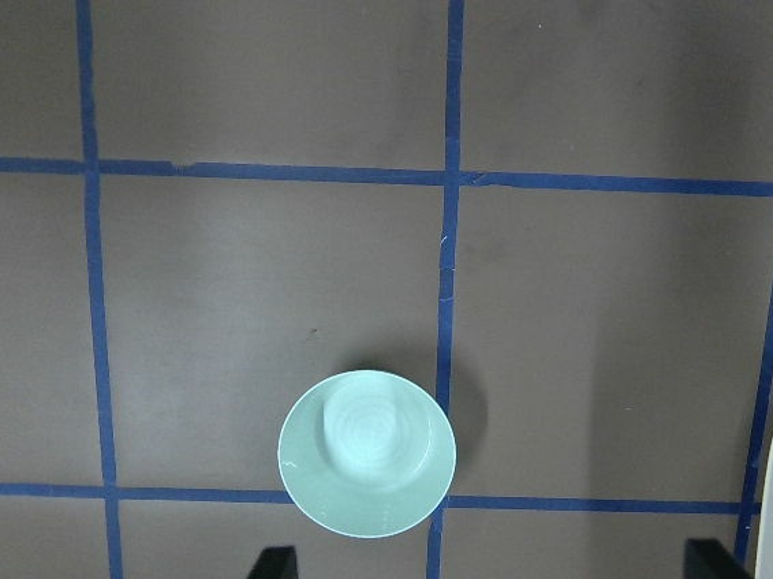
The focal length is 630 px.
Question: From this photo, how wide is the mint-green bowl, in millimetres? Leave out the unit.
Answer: 120

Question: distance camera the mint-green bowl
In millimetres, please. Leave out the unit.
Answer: 463

